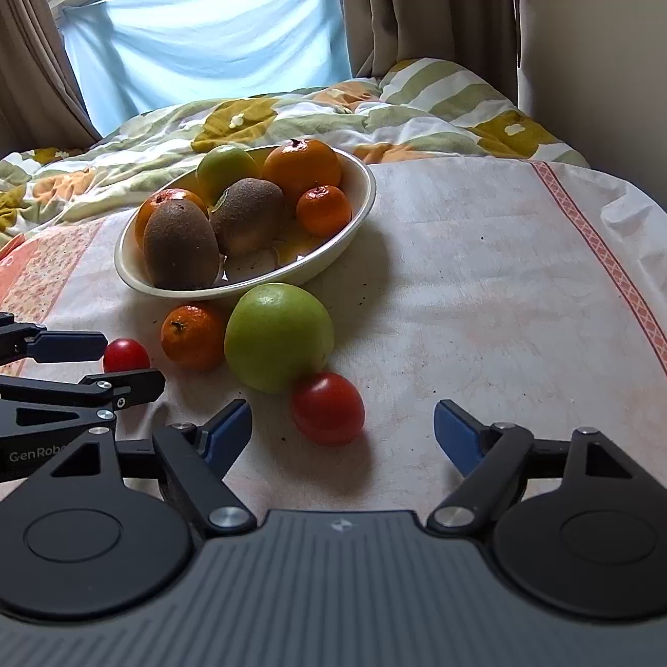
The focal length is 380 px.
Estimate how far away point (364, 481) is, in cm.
15.9
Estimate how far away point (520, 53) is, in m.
1.019
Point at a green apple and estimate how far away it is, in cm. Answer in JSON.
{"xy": [278, 330], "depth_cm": 16.9}
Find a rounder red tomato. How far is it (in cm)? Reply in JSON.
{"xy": [327, 406], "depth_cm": 16.1}
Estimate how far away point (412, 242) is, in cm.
26.5
